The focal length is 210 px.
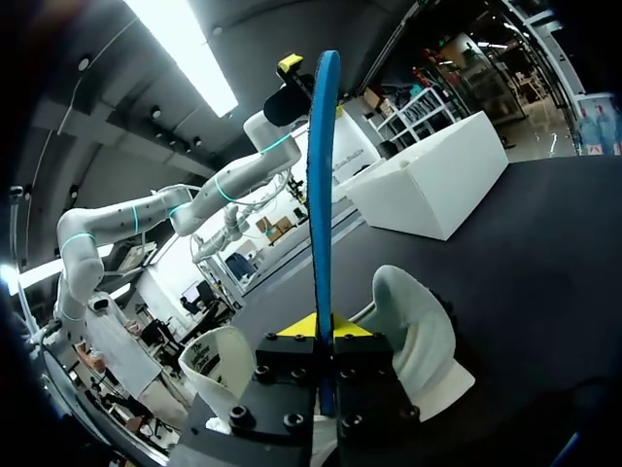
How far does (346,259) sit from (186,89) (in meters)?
3.163

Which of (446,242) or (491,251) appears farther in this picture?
(446,242)

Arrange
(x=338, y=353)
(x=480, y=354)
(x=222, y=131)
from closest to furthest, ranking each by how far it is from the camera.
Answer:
(x=338, y=353)
(x=480, y=354)
(x=222, y=131)

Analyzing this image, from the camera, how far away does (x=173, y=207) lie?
1.704ft

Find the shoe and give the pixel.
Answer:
(418, 332)

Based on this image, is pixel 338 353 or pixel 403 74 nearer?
pixel 338 353

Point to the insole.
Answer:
(323, 175)

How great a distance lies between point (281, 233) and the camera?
4.312 m

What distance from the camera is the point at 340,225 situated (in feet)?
3.633

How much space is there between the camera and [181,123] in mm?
2287

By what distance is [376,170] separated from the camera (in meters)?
0.644

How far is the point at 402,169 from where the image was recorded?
28.0 centimetres

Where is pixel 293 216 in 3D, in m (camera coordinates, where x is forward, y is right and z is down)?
(4.292, -0.673, -0.488)

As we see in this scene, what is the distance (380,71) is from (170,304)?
7.713m

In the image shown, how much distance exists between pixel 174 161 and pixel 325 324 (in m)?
3.755

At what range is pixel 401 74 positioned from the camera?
230.3 centimetres

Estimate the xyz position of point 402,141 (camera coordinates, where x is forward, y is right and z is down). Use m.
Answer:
(4.024, 1.749, -2.218)

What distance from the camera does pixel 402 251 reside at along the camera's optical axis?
1.243ft

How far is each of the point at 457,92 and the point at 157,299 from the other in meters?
7.741
